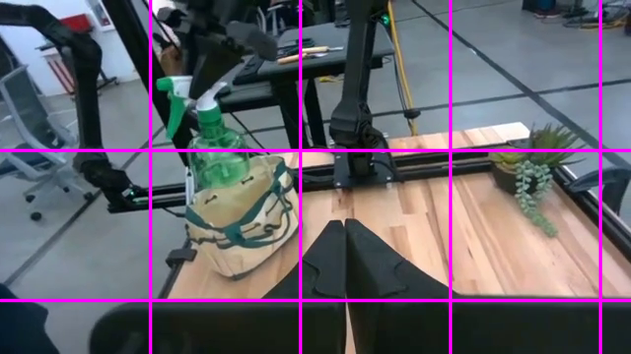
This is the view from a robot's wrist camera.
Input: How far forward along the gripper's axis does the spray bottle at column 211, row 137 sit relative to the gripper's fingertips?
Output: about 33.6 centimeters
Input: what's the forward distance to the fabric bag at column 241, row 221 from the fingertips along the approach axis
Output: about 32.9 centimeters
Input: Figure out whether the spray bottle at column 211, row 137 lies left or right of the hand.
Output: left
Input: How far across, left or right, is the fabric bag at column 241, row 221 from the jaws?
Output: left: 11.7 centimeters
